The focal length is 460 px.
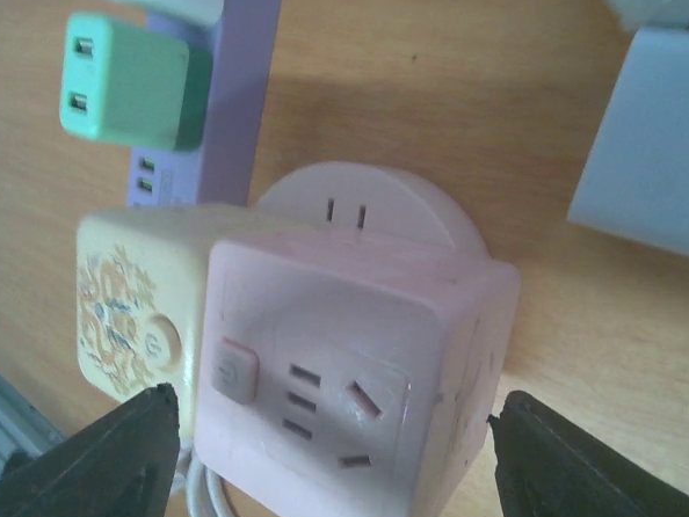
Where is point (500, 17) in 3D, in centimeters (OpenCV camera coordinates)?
(5.1, -7.9, 14.9)

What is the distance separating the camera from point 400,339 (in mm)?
83

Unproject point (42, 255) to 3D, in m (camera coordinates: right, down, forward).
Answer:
(-0.224, -0.002, 0.330)

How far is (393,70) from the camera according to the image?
0.170 m

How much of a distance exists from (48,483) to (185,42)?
15.6cm

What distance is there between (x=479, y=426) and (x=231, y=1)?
0.566 ft

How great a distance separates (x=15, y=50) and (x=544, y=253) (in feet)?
1.253

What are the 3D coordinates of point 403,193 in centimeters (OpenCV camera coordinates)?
(1.8, -2.1, 14.4)

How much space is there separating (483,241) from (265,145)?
107 mm

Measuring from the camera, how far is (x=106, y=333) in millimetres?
130

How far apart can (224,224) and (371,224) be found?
47 mm

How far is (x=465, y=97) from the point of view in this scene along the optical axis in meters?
0.158

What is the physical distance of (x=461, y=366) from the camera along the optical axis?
3.56 inches

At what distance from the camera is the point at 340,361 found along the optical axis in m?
0.090

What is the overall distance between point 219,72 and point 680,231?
162 millimetres

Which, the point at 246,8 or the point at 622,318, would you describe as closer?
the point at 622,318

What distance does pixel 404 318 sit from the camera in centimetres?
8.2

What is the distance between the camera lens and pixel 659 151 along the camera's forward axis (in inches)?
4.25

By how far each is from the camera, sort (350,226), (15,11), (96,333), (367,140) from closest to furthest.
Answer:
(96,333) < (350,226) < (367,140) < (15,11)

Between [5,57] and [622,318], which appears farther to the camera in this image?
[5,57]

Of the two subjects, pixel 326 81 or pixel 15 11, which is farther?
pixel 15 11

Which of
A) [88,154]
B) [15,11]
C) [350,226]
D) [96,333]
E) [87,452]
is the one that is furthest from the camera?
[15,11]

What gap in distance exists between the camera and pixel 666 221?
0.109 meters
